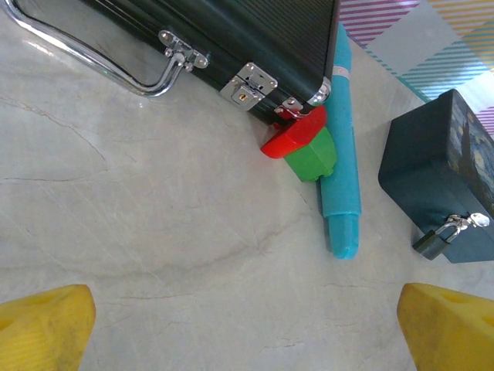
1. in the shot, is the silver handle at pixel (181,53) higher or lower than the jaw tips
Higher
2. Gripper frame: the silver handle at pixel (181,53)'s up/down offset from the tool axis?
Up: 64 millimetres
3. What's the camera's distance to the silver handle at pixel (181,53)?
Approximately 194 millimetres
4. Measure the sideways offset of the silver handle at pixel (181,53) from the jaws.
Left: 40 millimetres
